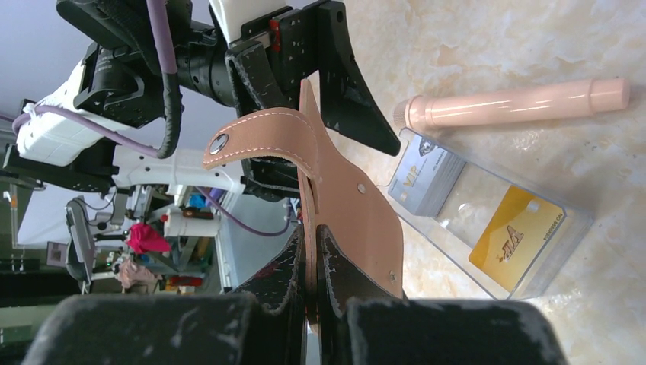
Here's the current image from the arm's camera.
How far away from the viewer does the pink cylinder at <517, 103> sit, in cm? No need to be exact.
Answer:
Depth: 31 centimetres.
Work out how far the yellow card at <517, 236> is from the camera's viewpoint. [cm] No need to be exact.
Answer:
Close to 29 centimetres.
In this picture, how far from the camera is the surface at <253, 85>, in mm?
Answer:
Its depth is about 189 millimetres.
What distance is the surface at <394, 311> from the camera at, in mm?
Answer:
32 millimetres, roughly.
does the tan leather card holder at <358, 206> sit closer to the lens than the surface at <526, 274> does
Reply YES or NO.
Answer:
YES
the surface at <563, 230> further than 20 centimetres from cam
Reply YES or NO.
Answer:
YES
